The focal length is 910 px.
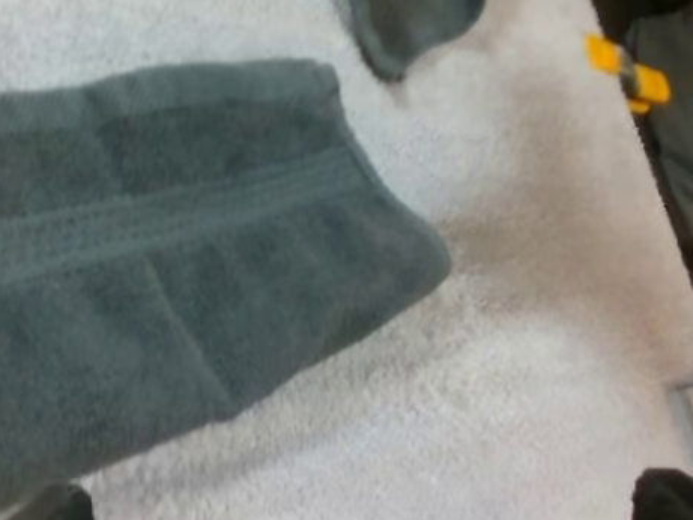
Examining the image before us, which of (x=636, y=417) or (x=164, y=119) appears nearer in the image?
(x=164, y=119)

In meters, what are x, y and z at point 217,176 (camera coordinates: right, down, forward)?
(-0.054, -0.035, 0.387)

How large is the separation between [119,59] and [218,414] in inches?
5.87

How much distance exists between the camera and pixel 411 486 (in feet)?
1.33

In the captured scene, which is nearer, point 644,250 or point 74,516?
point 74,516

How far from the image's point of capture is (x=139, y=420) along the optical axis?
0.32 metres

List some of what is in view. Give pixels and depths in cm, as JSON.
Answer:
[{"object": "yellow clip", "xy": [626, 66], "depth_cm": 70.9}, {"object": "folded towel", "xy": [83, 286], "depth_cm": 32.7}]

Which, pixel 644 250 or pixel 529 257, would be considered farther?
pixel 644 250

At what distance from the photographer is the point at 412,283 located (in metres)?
0.45

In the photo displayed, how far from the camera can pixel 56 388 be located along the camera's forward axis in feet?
1.00

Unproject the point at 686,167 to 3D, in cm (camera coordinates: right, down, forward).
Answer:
(45.7, -12.4, 125.7)

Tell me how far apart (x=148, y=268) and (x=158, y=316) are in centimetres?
1.9

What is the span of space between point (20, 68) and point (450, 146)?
0.812 feet

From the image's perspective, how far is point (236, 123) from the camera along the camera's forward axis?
0.41 metres

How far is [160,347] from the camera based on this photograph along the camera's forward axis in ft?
1.12

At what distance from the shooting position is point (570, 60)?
64.6 cm

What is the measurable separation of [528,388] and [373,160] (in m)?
0.15

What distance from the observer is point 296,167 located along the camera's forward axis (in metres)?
0.42
